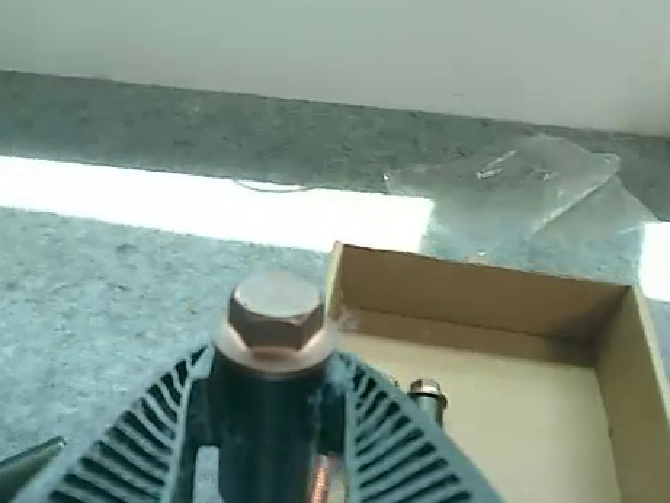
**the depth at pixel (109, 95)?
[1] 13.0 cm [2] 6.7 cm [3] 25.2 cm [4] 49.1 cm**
[4]

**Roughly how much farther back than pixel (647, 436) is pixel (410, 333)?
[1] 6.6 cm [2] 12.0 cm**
[1]

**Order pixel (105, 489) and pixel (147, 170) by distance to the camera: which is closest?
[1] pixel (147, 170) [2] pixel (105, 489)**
[2]

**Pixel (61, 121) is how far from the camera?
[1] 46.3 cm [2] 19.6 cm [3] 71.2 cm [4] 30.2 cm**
[1]

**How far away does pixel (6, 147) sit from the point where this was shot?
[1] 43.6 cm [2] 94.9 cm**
[1]

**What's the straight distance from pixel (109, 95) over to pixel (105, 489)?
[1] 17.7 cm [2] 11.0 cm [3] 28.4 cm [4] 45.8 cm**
[4]

